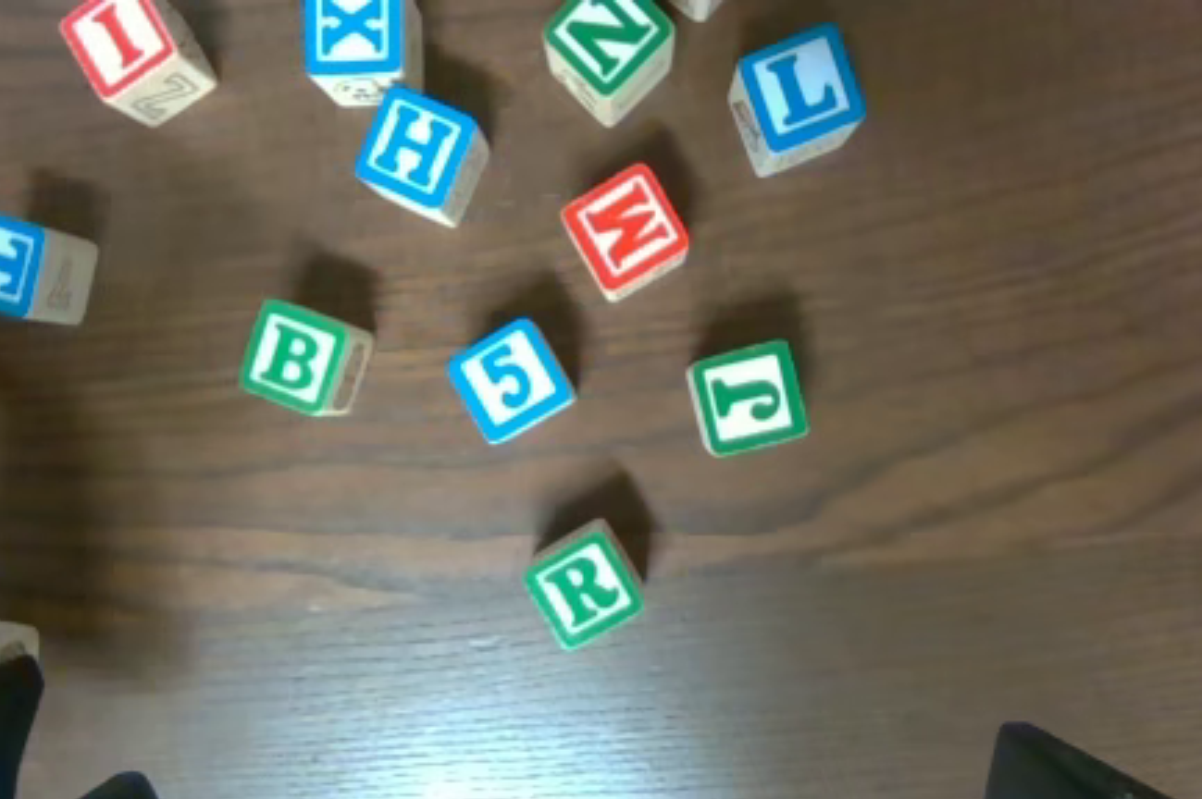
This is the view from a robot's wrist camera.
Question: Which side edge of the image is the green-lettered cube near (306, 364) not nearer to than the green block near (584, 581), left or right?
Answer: Right

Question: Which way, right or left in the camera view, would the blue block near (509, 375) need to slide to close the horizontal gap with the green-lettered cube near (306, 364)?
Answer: Left

